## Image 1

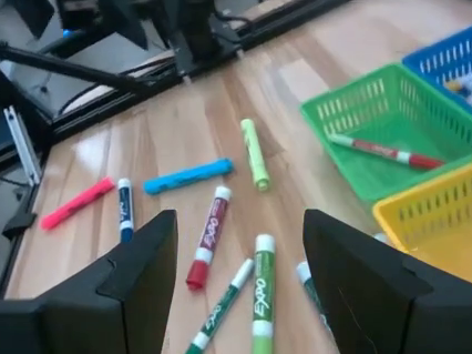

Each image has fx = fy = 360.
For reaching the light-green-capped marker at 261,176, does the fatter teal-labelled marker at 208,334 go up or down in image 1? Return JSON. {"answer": "up"}
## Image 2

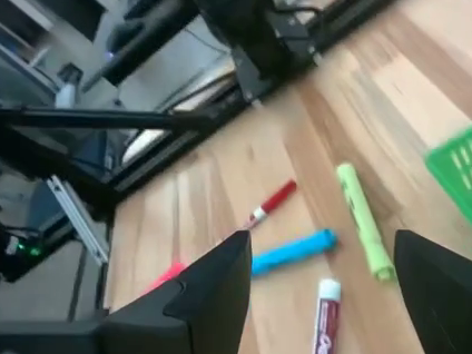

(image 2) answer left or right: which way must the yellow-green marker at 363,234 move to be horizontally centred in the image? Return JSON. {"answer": "left"}
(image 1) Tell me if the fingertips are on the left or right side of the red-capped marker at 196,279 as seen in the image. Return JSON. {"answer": "right"}
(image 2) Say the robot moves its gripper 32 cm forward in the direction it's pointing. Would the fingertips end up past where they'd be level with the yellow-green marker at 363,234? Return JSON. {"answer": true}
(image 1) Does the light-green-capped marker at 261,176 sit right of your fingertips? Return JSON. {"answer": true}
